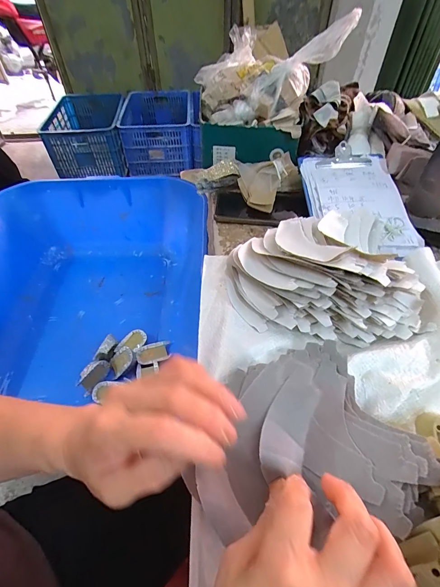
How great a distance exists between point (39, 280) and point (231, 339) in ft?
2.014

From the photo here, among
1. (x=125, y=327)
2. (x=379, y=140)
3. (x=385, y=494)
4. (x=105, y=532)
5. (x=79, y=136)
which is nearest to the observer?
(x=385, y=494)

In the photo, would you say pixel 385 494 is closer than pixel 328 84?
Yes

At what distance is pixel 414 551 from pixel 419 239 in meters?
0.389

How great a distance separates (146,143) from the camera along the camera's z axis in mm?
1846

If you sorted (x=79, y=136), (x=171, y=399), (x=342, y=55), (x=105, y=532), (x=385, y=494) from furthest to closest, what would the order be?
(x=342, y=55) > (x=79, y=136) > (x=105, y=532) > (x=385, y=494) > (x=171, y=399)

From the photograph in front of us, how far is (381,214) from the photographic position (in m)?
0.469

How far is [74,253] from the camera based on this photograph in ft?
2.617

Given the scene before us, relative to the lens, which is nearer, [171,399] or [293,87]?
[171,399]

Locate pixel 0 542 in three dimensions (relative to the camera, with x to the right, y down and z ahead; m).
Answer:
(-0.208, 0.236, 0.288)

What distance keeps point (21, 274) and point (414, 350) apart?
0.780 m

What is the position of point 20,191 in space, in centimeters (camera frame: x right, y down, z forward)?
(-48.2, -24.6, 73.5)

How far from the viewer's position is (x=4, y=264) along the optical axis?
69.8 cm

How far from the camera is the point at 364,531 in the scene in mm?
165

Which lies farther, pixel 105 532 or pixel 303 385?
pixel 105 532

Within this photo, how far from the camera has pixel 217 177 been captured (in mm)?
541

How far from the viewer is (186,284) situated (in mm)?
710

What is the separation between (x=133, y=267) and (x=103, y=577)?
612mm

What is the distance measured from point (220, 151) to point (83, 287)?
0.470m

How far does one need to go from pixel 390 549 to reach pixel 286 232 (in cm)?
30.5

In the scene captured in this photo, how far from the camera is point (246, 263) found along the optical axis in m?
0.357

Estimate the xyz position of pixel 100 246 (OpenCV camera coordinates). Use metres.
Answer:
(-0.312, -0.123, 0.791)

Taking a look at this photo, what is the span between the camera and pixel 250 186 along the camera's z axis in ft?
1.635
